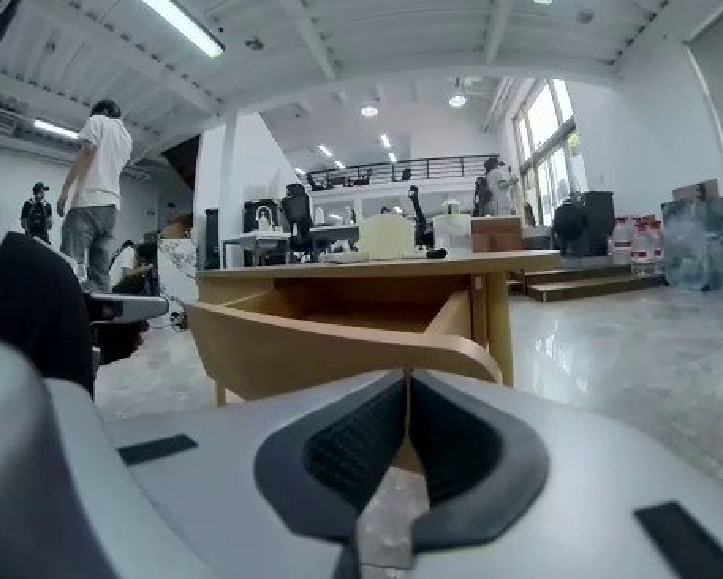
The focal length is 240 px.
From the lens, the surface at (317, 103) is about 604.7 cm away.
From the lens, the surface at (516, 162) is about 504.7 cm away.
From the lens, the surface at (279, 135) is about 658.5 cm away.
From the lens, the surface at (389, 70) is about 214.2 cm away.
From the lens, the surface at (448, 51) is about 188.7 cm away.
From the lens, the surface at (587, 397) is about 51.4 cm away.
